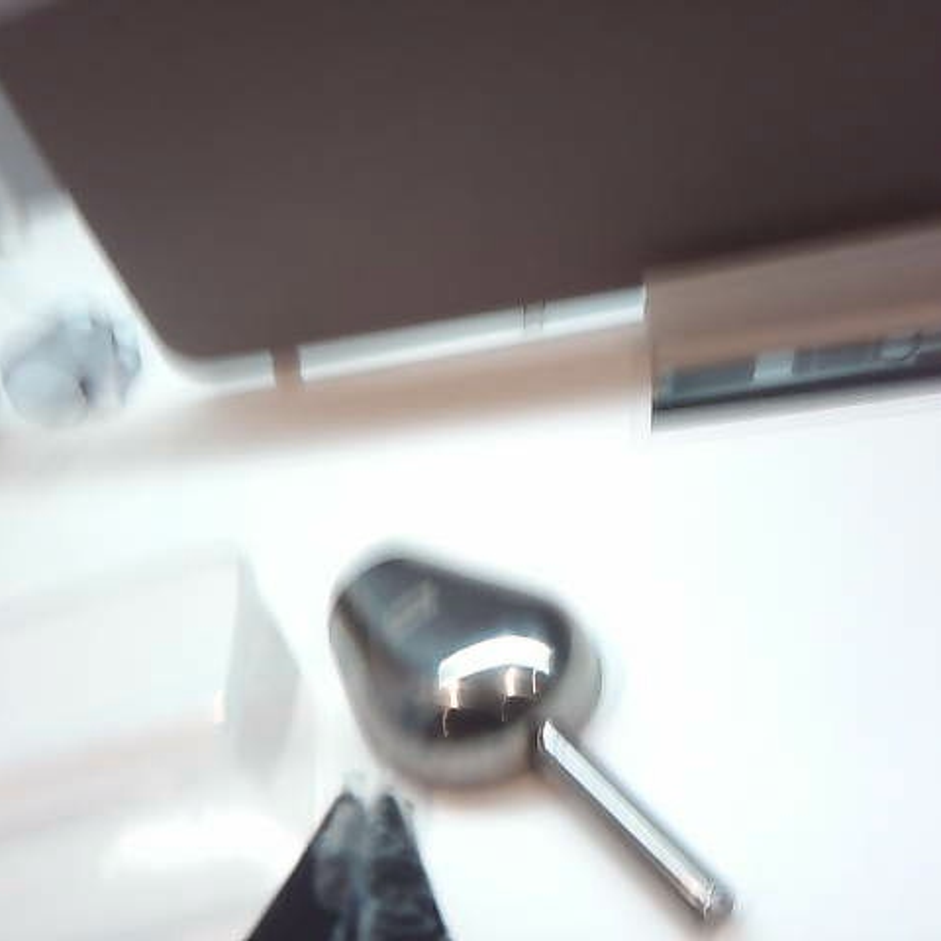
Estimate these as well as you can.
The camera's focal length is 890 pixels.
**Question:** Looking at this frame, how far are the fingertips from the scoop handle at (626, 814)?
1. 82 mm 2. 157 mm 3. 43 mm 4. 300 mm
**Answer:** 4

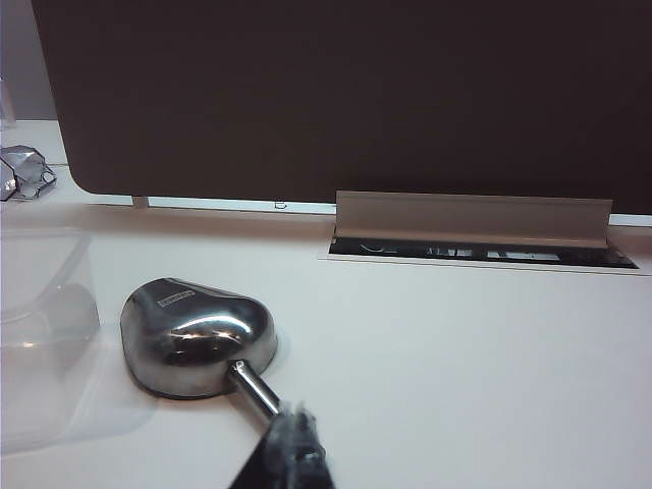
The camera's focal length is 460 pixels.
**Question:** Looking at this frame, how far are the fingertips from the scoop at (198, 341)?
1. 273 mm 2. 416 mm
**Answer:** 1

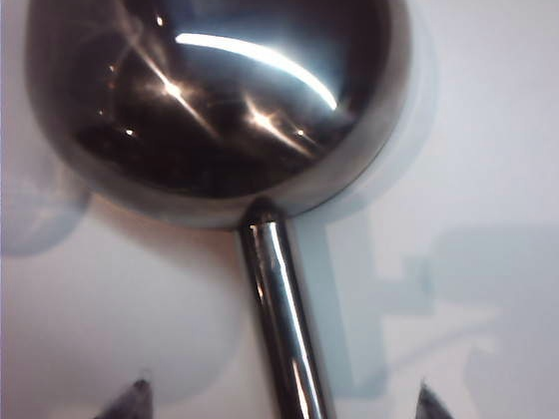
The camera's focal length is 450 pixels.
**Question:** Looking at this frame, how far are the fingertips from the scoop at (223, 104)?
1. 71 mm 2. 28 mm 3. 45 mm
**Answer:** 1

